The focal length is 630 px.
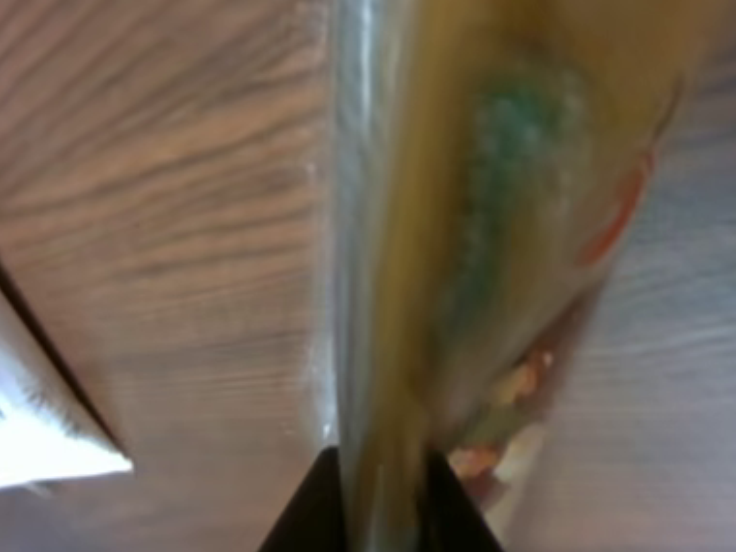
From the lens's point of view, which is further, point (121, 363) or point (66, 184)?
point (121, 363)

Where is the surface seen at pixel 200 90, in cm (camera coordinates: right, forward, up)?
(-4.4, 16.4, 4.9)

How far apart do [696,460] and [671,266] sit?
6.2cm

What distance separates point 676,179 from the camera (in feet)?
0.416

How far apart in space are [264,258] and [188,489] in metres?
0.161

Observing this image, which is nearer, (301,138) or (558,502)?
(301,138)

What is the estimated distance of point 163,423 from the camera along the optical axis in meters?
0.274

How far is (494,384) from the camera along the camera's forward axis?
0.555 feet

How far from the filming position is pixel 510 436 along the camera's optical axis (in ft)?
0.603

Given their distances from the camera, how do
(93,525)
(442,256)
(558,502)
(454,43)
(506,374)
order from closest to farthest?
1. (454,43)
2. (442,256)
3. (506,374)
4. (558,502)
5. (93,525)

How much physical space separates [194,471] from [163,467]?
21 mm

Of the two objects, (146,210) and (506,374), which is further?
(146,210)

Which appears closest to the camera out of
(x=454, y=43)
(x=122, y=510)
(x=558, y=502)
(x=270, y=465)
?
(x=454, y=43)

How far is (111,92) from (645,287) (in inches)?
5.96

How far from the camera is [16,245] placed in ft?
0.792

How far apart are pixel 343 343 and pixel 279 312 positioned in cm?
2.3

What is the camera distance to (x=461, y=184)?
0.139m

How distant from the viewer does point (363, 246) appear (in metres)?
0.169

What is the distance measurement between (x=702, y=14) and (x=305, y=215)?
0.345 ft

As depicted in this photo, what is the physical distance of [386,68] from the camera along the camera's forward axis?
13.8 cm

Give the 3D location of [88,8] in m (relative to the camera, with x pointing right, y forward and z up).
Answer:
(-0.074, 0.164, 0.071)

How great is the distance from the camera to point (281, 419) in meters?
0.235

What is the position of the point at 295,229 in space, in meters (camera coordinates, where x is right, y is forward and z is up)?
(-0.020, 0.178, 0.013)
